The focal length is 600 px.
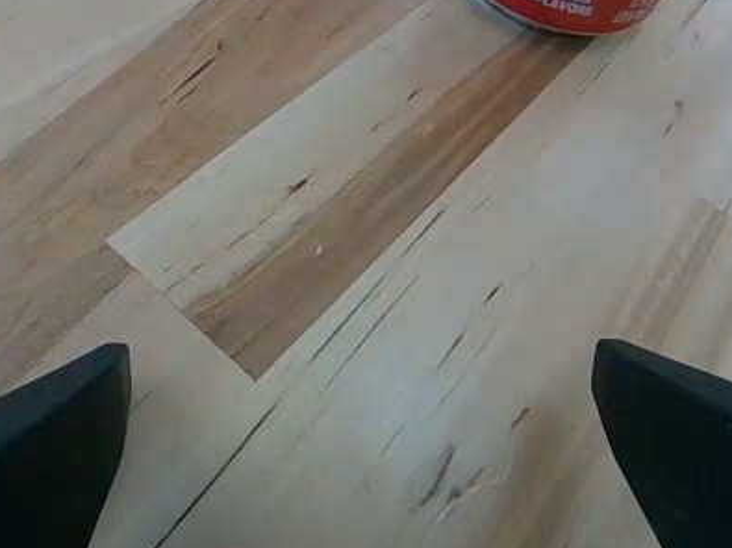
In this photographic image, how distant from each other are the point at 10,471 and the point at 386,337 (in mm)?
76

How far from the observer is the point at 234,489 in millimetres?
106

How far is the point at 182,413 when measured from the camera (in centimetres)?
11.1

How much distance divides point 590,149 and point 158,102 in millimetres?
113

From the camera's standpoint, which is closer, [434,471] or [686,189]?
[434,471]

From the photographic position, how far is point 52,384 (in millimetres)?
84

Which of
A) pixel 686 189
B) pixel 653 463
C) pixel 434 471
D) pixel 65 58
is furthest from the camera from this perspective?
pixel 686 189

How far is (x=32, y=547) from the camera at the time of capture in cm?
7.2

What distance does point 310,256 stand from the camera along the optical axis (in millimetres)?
132

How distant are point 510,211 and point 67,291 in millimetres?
103

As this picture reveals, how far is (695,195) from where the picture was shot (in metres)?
0.165

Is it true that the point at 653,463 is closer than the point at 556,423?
Yes

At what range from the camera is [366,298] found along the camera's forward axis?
13.0 centimetres

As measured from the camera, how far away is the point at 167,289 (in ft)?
0.399

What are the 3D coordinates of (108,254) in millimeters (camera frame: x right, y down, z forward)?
(-55, -4, 123)

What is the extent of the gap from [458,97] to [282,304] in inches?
3.14

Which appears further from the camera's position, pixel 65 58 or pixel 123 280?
pixel 65 58

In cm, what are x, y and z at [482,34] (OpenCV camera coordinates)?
(3.4, -7.1, 18.0)

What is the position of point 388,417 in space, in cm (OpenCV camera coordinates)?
(0.4, 2.8, 11.9)

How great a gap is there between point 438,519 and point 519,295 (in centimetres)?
5.3

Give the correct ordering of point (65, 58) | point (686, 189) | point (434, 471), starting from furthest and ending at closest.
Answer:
point (686, 189), point (65, 58), point (434, 471)

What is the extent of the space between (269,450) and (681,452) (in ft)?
0.218

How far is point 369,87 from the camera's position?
161 millimetres
